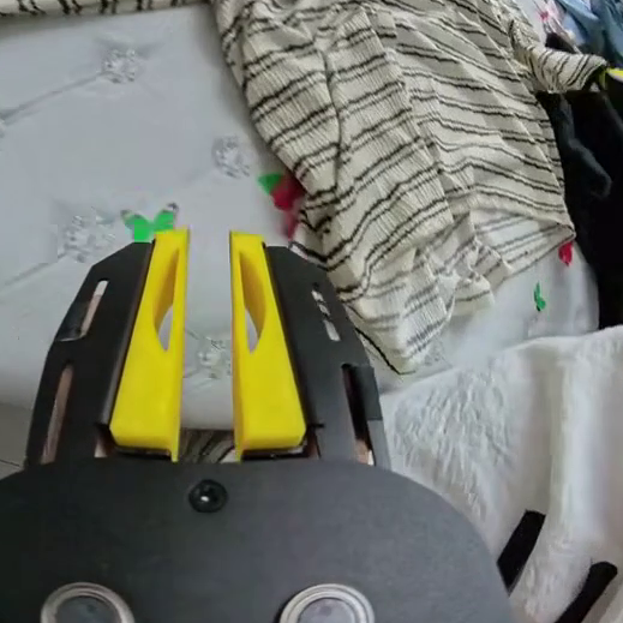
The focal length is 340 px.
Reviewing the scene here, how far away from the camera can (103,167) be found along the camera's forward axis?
0.608 feet

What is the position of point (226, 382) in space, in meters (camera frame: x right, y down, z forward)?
(-0.058, 0.051, 0.235)

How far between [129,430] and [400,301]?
0.242m

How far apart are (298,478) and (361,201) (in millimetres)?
247

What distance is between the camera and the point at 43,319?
175 millimetres

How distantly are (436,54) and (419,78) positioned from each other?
59mm

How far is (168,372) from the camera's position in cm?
7.2

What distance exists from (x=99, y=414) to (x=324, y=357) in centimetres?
5.3

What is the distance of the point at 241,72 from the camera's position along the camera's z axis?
217 millimetres

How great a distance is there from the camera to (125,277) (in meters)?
0.085

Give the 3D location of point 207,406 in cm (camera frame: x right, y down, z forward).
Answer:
(-7.0, 6.9, 23.2)

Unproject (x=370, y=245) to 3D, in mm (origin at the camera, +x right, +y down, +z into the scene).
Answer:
(49, -52, 275)

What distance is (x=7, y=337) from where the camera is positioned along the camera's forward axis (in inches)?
6.47

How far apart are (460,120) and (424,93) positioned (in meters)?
0.058

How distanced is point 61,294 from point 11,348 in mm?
54

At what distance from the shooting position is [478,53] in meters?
0.351

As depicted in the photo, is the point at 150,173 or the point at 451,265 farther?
the point at 451,265

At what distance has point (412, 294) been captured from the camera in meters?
0.284

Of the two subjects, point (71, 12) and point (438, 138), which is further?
point (438, 138)

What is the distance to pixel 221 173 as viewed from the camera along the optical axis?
224 mm

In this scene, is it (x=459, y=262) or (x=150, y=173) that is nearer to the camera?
(x=150, y=173)
